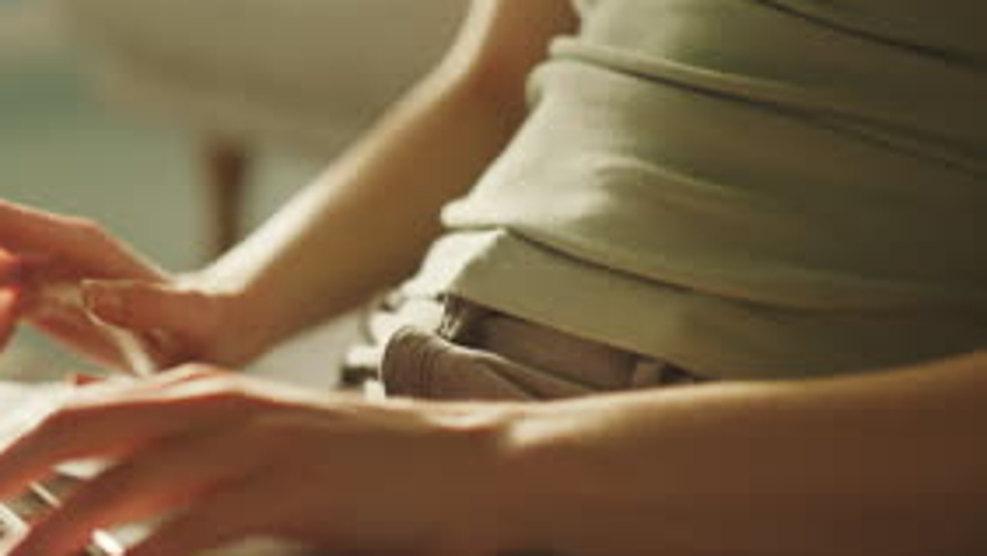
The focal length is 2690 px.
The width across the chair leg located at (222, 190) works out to 0.04 meters.
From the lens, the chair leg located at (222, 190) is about 2.56 meters away.
